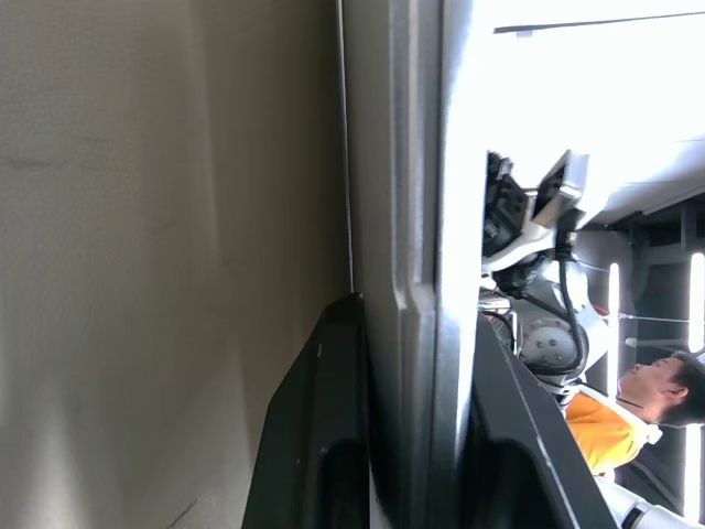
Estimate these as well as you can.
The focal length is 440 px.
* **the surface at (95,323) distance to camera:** 6.9 centimetres.
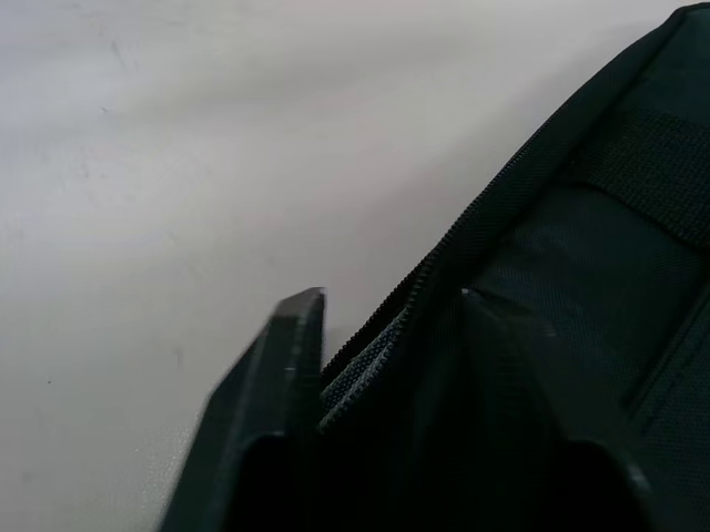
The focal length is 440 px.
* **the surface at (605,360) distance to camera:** 9.9 centimetres.
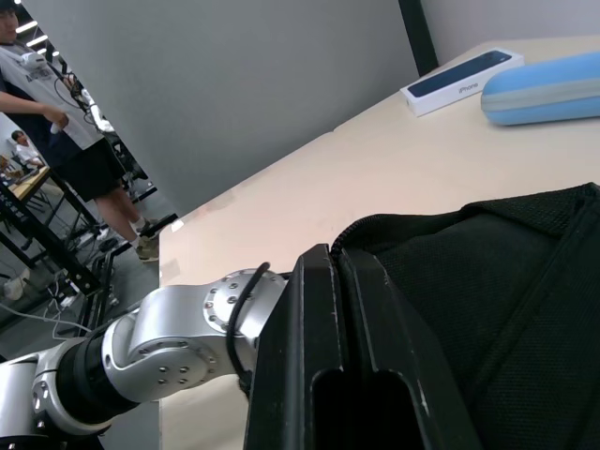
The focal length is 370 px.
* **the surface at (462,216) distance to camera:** 14.1 centimetres.
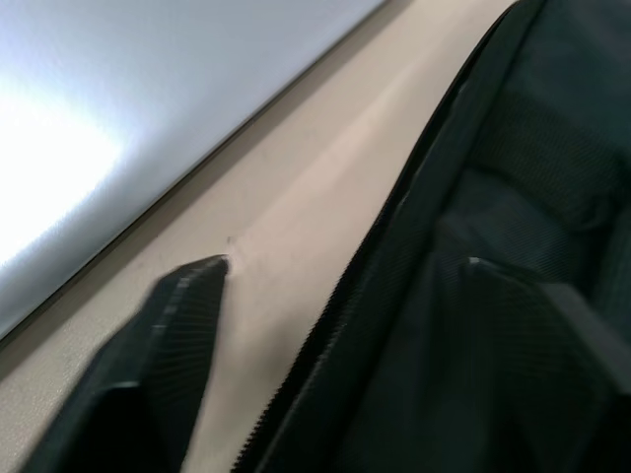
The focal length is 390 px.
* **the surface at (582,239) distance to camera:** 12.3 centimetres.
